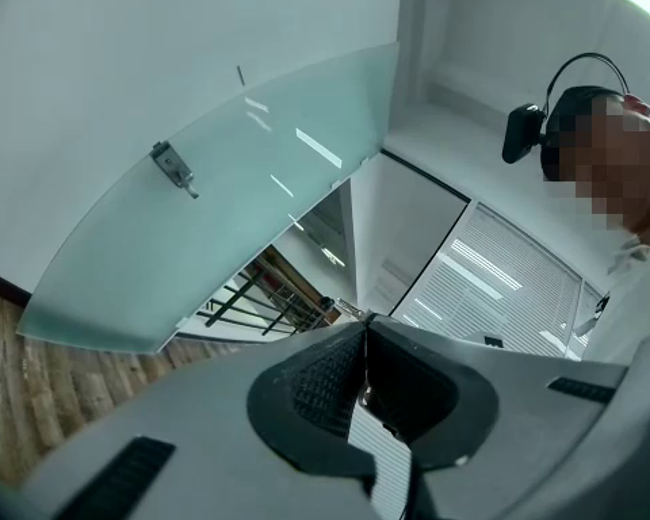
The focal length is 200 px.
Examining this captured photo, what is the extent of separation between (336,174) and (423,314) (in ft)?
3.50

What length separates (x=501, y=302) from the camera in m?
0.98

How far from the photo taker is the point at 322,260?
4793 millimetres

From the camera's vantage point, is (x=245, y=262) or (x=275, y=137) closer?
(x=275, y=137)

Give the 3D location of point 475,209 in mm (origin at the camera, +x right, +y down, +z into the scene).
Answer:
(1073, -338, 1180)

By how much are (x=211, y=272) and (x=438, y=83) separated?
254.3 centimetres

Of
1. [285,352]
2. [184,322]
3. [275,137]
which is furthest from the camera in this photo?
[184,322]

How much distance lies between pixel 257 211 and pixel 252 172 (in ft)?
0.81

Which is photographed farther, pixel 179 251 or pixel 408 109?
pixel 408 109

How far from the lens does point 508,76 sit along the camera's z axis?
84.7cm

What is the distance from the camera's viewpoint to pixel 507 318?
0.94 meters

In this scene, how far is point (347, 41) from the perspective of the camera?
2.232ft

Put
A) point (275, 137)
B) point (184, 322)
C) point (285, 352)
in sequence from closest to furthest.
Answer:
point (285, 352) < point (275, 137) < point (184, 322)

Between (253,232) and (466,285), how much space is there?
4.255 ft

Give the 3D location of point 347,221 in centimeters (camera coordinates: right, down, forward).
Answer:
(30.1, -53.0, 276.9)

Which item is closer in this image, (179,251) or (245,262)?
(179,251)

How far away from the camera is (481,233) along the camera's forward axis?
3.704ft

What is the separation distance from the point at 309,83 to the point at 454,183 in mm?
1228

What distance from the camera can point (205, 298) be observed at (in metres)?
1.22

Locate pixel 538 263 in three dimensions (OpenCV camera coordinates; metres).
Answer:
(1.438, 0.089, 0.957)

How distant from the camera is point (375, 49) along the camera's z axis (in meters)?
0.73

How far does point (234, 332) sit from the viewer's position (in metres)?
2.52

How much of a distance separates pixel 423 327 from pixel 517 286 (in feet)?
2.33
